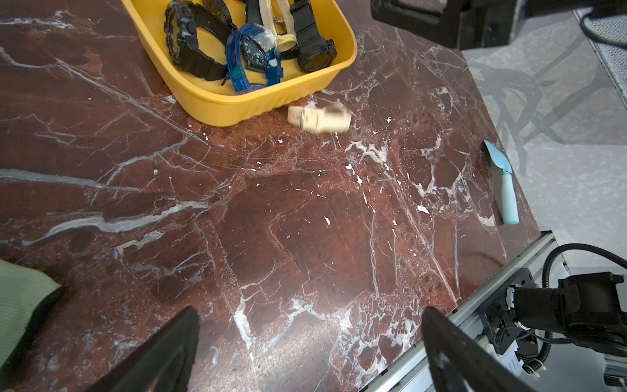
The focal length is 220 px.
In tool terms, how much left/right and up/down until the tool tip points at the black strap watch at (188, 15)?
Left by 118 mm and up by 136 mm
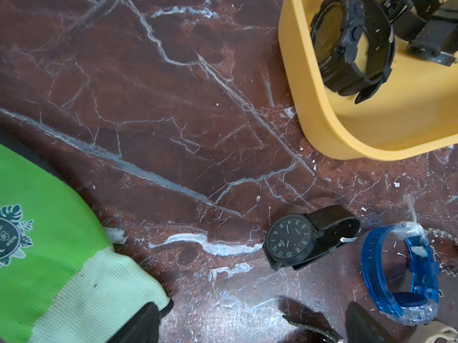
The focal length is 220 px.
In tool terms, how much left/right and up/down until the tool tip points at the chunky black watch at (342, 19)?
Right by 62 mm and up by 121 mm
